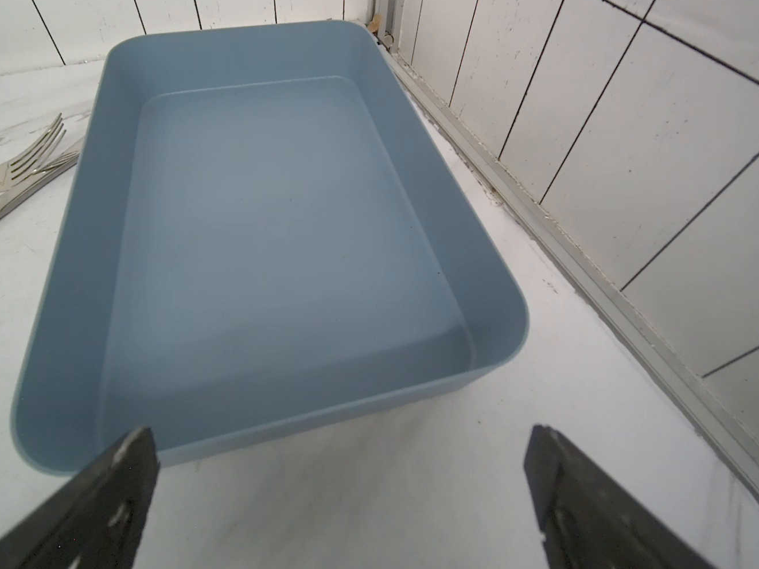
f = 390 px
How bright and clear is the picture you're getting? Well lit, with blurry gripper tips
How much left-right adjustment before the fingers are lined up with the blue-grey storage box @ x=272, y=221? left by 1.7 inches
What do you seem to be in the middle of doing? The gripper is over an empty tray with cutlery beside it, so the job may be putting the cutlery in the tray, though nothing is being held yet.
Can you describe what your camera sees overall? An empty blue-grey plastic tray sits on a whitish surface, with a metal fork partly visible to its left. White panelled walls with dark lines run along the back and right side. Two dark gripper fingers show at the bottom of the view.
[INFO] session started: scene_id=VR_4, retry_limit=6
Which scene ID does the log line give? The scene ID in the log line is VR_4.
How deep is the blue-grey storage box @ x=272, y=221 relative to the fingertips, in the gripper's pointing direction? 5.6 inches
